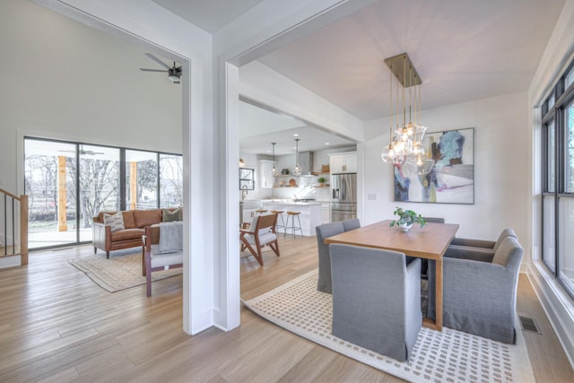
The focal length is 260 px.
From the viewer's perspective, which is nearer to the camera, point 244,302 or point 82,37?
point 244,302

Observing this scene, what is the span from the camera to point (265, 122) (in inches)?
245

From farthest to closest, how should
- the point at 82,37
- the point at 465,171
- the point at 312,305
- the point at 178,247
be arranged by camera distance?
the point at 82,37, the point at 465,171, the point at 178,247, the point at 312,305

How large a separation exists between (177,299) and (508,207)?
194 inches

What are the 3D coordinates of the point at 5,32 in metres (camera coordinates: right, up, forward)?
(-5.29, 2.99, 4.85)

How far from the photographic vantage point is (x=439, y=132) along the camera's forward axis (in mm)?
4559

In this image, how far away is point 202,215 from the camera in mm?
2266

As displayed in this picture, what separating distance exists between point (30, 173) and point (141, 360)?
5770mm

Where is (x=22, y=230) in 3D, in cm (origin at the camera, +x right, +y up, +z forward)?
(-436, -65, 426)

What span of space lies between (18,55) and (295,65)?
5772 mm

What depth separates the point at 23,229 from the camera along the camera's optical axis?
14.1 feet

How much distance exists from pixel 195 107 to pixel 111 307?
2.29m

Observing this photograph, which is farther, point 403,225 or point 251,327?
point 403,225

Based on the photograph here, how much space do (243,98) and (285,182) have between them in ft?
24.7

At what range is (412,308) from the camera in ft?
6.29

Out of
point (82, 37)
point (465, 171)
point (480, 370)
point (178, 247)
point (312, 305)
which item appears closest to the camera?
point (480, 370)

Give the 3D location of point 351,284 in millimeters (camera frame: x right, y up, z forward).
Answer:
(492, -716, 1980)

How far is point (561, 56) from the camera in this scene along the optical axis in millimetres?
2131

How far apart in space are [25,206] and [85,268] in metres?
1.62

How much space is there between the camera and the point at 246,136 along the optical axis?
718 centimetres

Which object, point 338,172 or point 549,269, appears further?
point 338,172

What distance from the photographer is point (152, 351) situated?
1.98 metres

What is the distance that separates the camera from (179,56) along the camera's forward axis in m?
2.12
